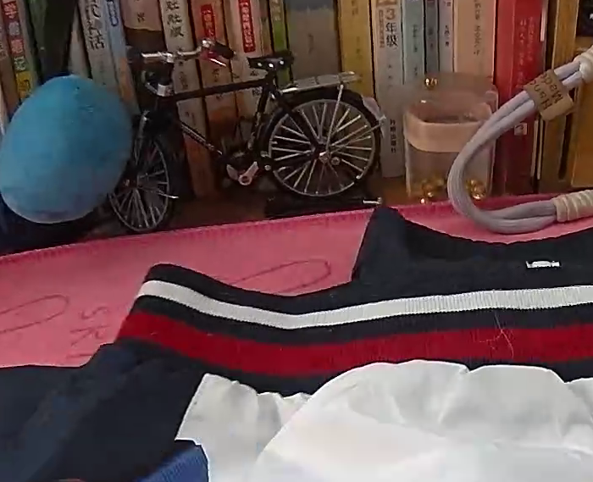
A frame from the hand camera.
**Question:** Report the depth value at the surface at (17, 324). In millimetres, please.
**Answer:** 301 mm

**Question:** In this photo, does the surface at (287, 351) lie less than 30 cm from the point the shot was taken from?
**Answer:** yes

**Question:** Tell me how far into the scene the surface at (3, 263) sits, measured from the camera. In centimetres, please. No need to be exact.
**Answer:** 34 cm

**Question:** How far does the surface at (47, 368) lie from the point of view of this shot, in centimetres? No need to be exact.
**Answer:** 24 cm

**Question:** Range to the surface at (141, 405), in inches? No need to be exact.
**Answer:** 8 in

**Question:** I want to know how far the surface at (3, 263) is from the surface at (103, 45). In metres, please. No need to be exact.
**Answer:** 0.13 m

